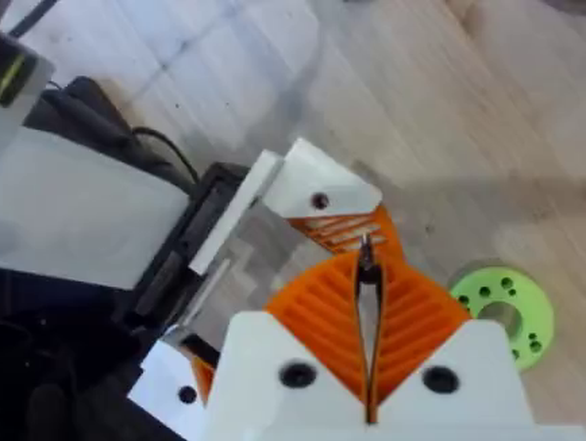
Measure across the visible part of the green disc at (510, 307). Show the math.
True size ≈ 8.7 cm
Edges: (477, 270), (547, 348)
Apparent size = √((547 - 477)² + (348 - 270)²) = 105 px
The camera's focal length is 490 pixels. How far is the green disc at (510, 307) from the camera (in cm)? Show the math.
Distance from the camera = focal length × true size / apparent size = 490 × 8.7 / 105 = 40.6 cm
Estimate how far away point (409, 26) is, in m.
0.412
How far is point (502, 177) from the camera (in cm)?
41.4
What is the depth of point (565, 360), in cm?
42.4
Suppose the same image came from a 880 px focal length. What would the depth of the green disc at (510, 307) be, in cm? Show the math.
Distance from the camera = focal length × true size / apparent size = 880 × 8.7 / 105 = 72.9 cm
